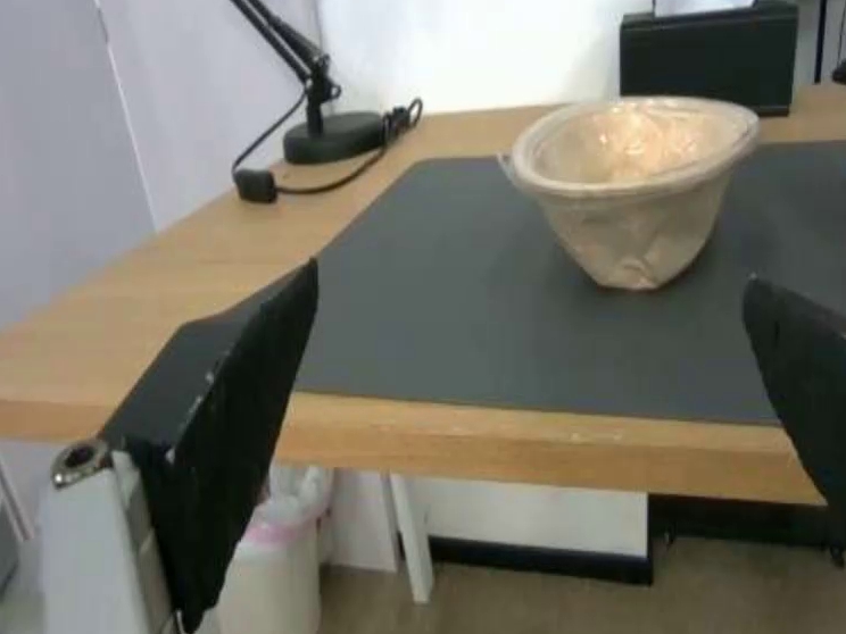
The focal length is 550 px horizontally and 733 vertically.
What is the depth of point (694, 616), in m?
1.082
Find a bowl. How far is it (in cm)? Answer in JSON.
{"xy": [647, 210], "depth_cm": 30.2}
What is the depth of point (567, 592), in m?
1.158
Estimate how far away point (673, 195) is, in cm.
30.1
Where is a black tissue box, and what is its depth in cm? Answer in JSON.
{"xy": [727, 53], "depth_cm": 63.4}
